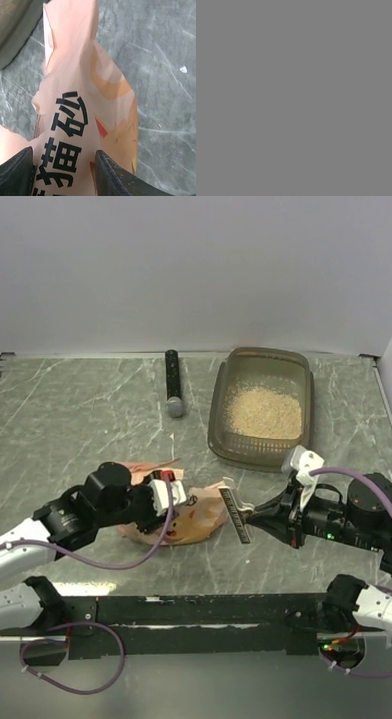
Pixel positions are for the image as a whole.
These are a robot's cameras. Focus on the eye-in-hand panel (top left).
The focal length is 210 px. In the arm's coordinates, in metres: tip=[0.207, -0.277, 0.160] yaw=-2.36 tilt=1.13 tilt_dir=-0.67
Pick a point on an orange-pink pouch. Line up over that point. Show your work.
Orange-pink pouch: pixel (84, 101)
Where the gripper would land: (64, 154)
Offset right in the picture ≈ 0.018 m
Offset up in the picture ≈ 0.033 m
Picture right, in the arm's axes = (cos(yaw), sin(yaw)) = (cos(-2.36), sin(-2.36)) = (-0.710, -0.704)
Picture up, in the arm's axes = (-sin(yaw), cos(yaw)) = (0.704, -0.710)
Move = offset right × picture right + offset up × picture up = 0.018 × (-0.710, -0.704) + 0.033 × (0.704, -0.710) = (0.010, -0.036) m
Target = tip + move = (0.207, -0.277) + (0.010, -0.036) = (0.217, -0.313) m
Length of the move = √(0.010² + (-0.036)²) = 0.037 m
Lined up before the move (within 0.02 m)? 0.037 ≥ 0.02, so no
